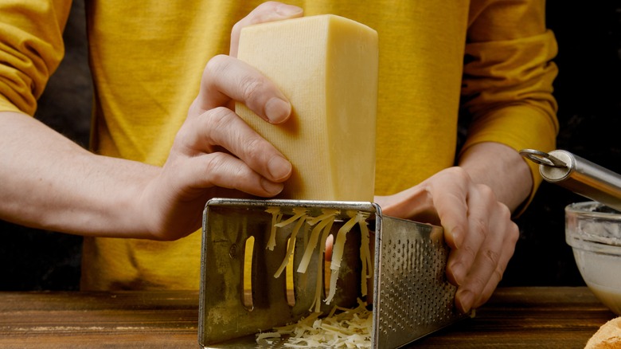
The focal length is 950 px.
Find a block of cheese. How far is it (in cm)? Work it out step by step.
Position in the image: (320, 102)
Endpoints: (301, 17), (342, 199)
Apparent size = sqrt((342 - 301)^2 + (199 - 17)^2) = 187 px
Physical size: about 12.5 cm
Depth = focal length * physical size / apparent size = 950 * 12.5 / 187 = 63.5 cm
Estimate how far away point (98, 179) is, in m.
0.822
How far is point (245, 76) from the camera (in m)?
0.640
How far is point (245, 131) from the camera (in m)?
0.649
